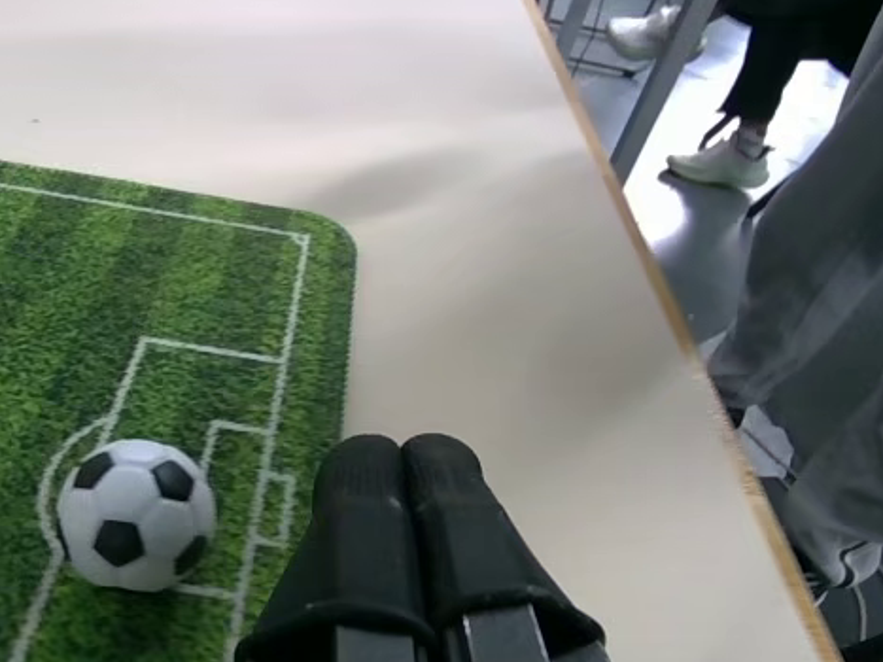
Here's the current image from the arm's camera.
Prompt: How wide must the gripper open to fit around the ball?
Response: 2.4 cm, roughly.

